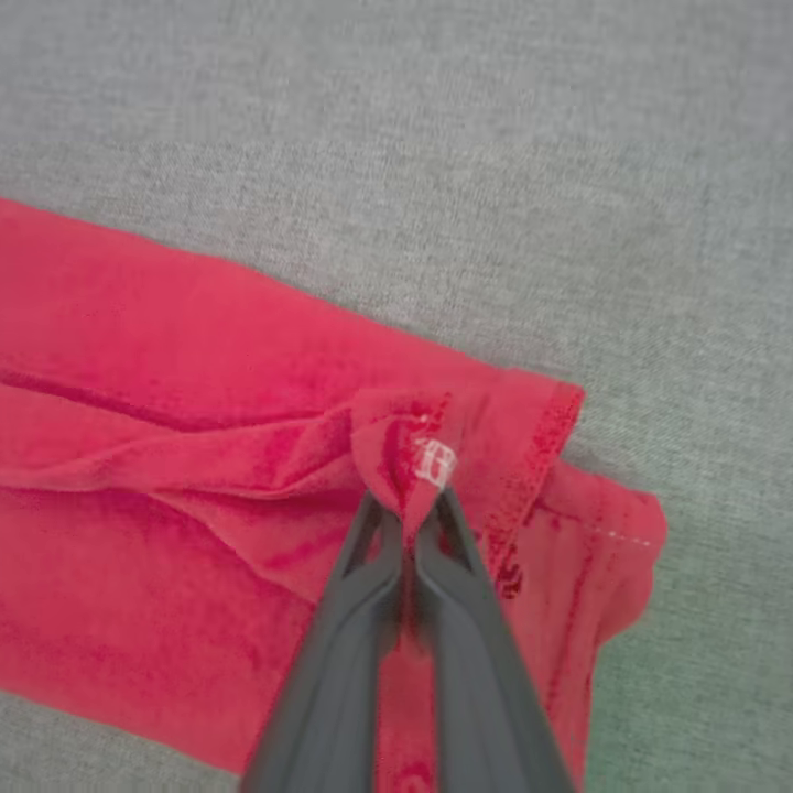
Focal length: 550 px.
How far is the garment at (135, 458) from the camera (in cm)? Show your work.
Actual span: about 12.6 cm
Opposite edges: (49, 704), (206, 257)
Apparent span = sqrt((206 - 49)^2 + (704 - 257)^2) = 474 px
Distance from the camera = focal length * actual span / apparent span = 550 * 12.6 / 474 = 14.6 cm
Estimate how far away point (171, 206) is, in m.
0.164
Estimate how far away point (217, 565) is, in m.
0.137
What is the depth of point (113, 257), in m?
0.152
